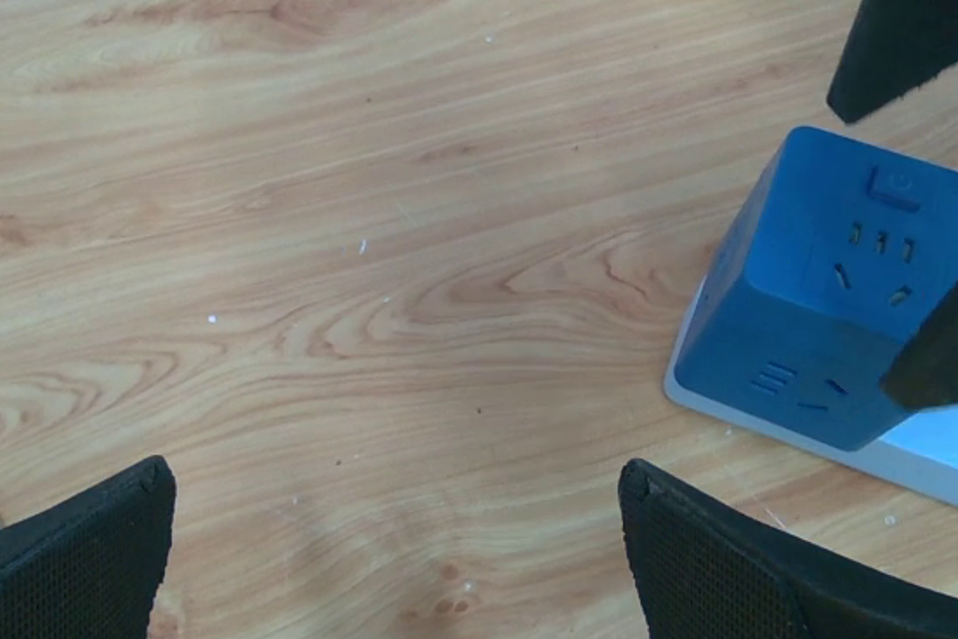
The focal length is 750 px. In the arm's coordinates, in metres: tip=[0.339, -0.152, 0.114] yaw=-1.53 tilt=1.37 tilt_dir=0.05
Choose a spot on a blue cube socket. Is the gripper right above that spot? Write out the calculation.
Blue cube socket: pixel (866, 224)
Spot straight below the gripper: (406, 589)
Error right in the image ~ 0.119 m
Error up in the image ~ 0.072 m
Image right, in the arm's axes = (cos(yaw), sin(yaw)) = (cos(-1.53), sin(-1.53)) = (0.041, -0.999)
Image up, in the arm's axes = (-sin(yaw), cos(yaw)) = (0.999, 0.041)
Move = error right * image right + error up * image up = 0.119 * (0.041, -0.999) + 0.072 * (0.999, 0.041) = (0.077, -0.116) m
New position = tip + move = (0.339, -0.152) + (0.077, -0.116) = (0.416, -0.268) m
Distance to move = sqrt(0.077**2 + (-0.116)**2) = 0.139 m
Lined up (within 0.02 m)? 0.139 >= 0.02, so no
